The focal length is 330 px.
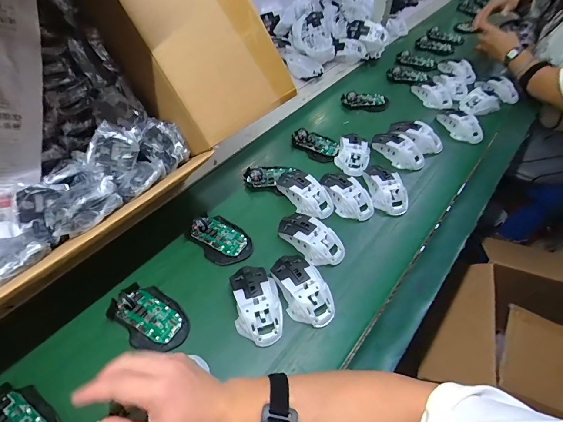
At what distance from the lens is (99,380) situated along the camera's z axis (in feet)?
1.046

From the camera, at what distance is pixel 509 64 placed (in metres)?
0.870

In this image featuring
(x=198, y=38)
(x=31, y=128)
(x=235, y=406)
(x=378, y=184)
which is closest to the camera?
(x=235, y=406)

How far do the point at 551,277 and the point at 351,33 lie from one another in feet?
2.813

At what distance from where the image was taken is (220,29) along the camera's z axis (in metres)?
0.465

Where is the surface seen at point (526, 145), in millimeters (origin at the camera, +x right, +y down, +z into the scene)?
(690, -183, 934)

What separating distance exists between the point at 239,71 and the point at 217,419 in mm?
441

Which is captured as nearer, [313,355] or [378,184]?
[313,355]

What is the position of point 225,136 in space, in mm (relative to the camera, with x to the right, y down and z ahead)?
(-84, -112, 496)

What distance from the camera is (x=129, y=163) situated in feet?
1.595

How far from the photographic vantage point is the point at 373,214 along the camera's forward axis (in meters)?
0.592

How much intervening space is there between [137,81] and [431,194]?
54.2cm

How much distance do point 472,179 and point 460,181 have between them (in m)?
0.023

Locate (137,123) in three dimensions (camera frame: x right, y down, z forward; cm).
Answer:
(-21.8, -13.2, 50.1)

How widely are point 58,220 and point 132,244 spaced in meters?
0.345

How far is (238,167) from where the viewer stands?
672mm

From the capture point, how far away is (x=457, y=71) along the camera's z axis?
2.842ft

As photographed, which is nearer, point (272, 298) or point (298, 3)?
point (272, 298)

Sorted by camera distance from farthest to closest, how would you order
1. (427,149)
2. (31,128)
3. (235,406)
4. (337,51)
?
1. (337,51)
2. (427,149)
3. (31,128)
4. (235,406)

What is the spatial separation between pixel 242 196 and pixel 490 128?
54.7cm

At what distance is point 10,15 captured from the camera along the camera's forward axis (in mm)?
366

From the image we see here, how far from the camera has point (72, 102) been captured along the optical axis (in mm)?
470
